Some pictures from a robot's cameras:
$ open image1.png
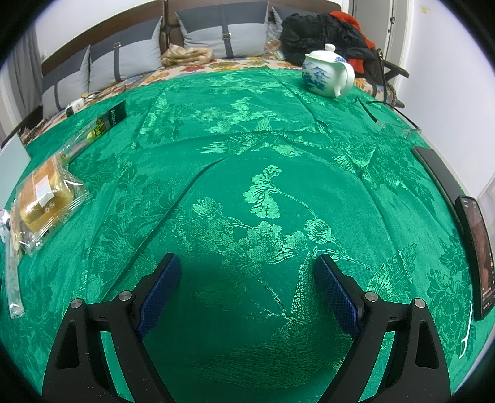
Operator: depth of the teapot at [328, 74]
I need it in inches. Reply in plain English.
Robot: Around 10.0 in.
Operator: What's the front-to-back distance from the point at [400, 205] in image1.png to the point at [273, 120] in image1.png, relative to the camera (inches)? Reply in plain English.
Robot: By about 3.3 in.
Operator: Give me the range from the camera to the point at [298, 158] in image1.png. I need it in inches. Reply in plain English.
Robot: 7.0 in.
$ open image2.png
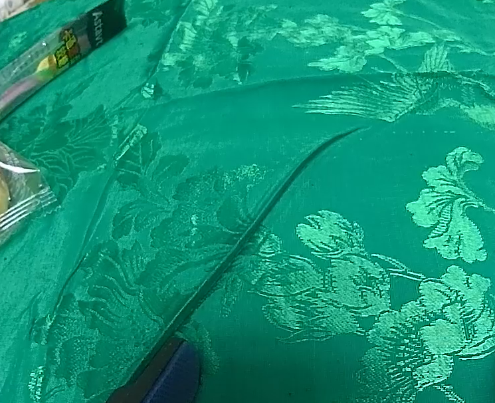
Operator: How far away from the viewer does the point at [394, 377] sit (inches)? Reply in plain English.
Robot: It's about 4.0 in away.
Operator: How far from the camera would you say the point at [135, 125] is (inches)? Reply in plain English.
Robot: About 8.2 in.
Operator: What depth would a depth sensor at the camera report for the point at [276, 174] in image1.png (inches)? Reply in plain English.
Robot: It's roughly 6.4 in from the lens.
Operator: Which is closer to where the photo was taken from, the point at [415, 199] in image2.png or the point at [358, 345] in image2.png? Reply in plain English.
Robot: The point at [358, 345] in image2.png, by the look of it.
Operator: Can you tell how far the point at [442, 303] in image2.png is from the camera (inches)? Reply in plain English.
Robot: The point at [442, 303] in image2.png sits about 4.4 in away.
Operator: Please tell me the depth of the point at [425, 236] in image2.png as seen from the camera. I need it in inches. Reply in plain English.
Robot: The depth is 5.1 in.
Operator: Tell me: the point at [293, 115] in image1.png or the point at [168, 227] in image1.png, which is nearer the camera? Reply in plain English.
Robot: The closer one is the point at [168, 227] in image1.png.
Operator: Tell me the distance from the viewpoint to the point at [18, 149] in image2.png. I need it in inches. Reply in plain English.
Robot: It's 9.1 in away.
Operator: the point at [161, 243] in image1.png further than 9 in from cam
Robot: No.
